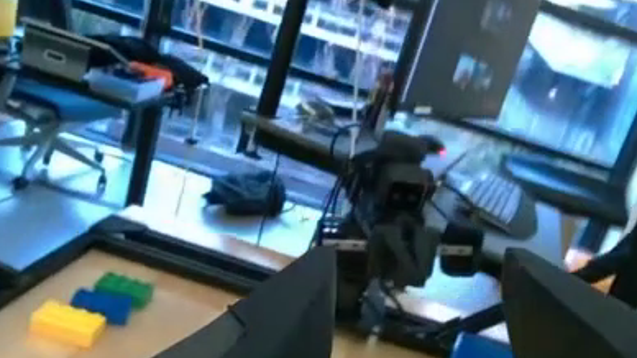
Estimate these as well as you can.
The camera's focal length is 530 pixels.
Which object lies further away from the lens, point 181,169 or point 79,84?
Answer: point 181,169
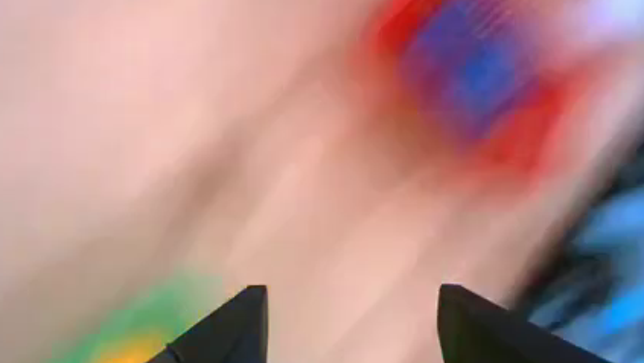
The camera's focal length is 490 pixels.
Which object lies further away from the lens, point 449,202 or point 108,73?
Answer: point 449,202
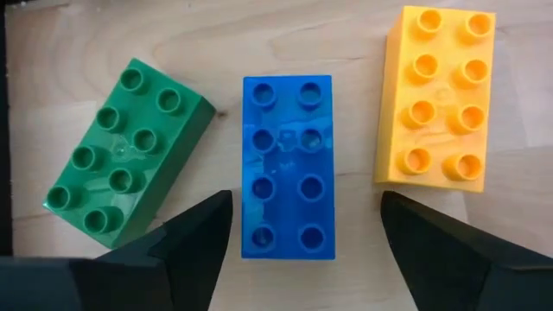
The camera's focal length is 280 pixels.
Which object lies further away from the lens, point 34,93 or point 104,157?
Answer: point 34,93
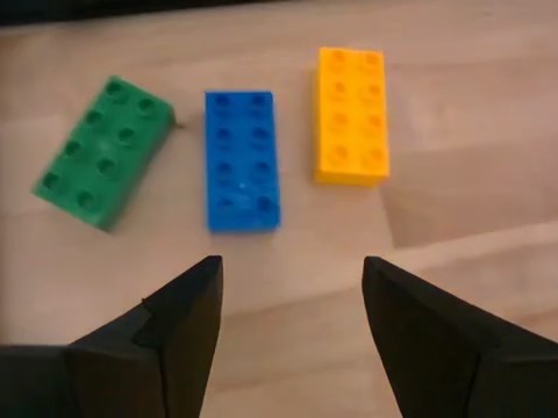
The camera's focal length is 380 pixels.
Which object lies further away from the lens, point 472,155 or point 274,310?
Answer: point 472,155
